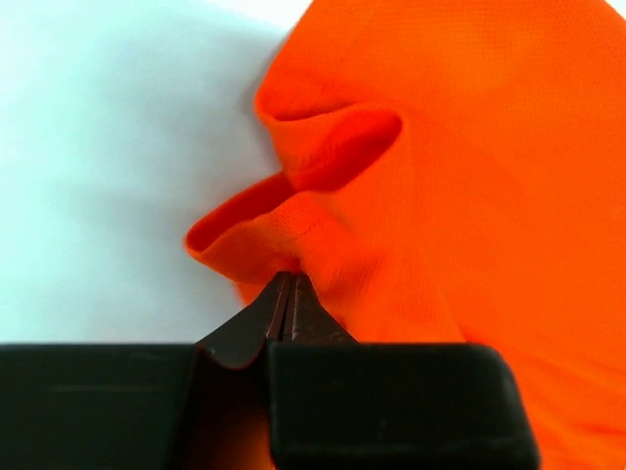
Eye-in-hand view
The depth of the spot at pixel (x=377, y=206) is 156 millimeters.
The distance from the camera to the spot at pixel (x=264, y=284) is 164 millimeters.
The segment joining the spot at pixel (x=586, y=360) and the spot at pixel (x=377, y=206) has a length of 170 millimeters.
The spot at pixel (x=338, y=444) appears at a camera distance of 29 millimeters.
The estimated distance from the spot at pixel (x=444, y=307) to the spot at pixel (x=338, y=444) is 173 millimeters.
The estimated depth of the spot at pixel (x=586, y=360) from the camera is 220 millimeters.
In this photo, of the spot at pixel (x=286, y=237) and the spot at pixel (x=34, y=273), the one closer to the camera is the spot at pixel (x=286, y=237).
